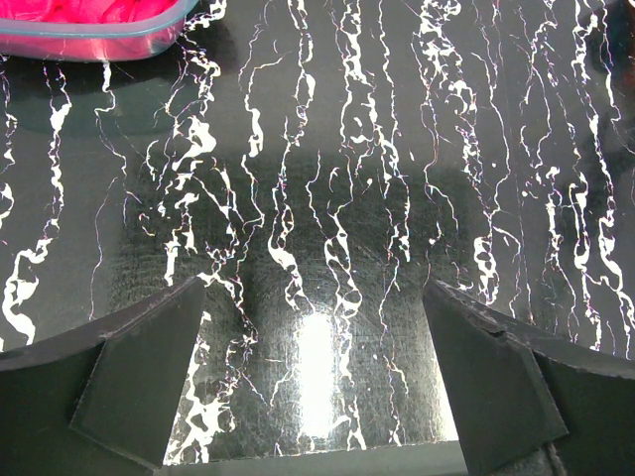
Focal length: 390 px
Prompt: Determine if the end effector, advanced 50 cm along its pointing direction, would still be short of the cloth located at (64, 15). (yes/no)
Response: no

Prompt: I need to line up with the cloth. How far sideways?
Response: left: 23.2 cm

